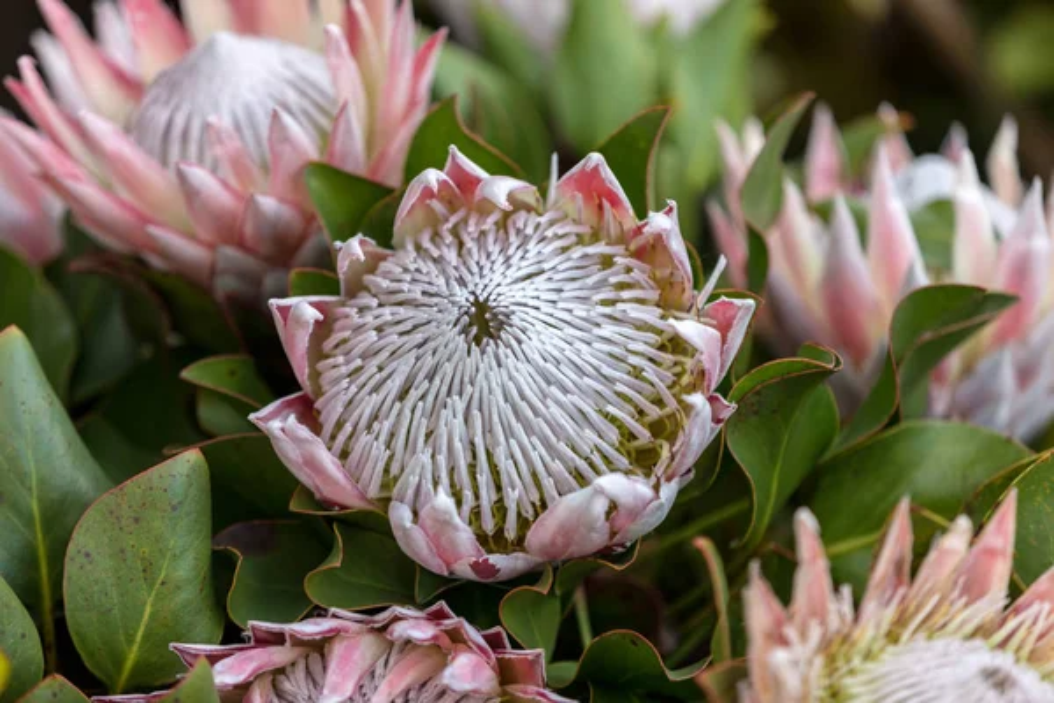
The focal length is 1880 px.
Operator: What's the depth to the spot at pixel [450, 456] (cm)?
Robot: Approx. 53.7 cm
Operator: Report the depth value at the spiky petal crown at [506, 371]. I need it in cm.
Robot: Approx. 53.4 cm
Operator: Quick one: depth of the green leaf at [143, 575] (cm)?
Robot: Approx. 55.4 cm
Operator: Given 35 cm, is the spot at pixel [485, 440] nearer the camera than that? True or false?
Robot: False
